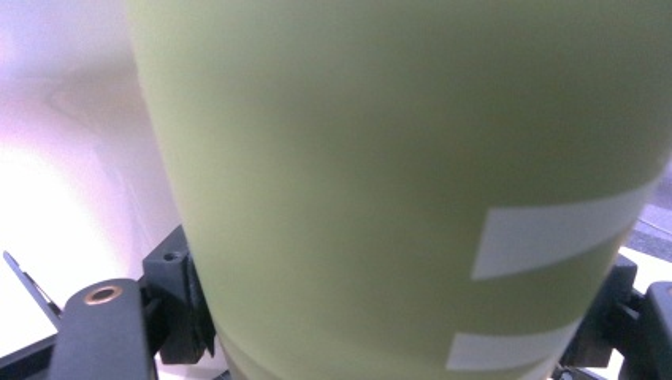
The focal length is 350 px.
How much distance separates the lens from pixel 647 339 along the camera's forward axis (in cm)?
6.3

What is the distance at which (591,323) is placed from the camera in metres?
0.070

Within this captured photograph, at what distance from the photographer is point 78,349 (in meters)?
0.051

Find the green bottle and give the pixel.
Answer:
(397, 181)
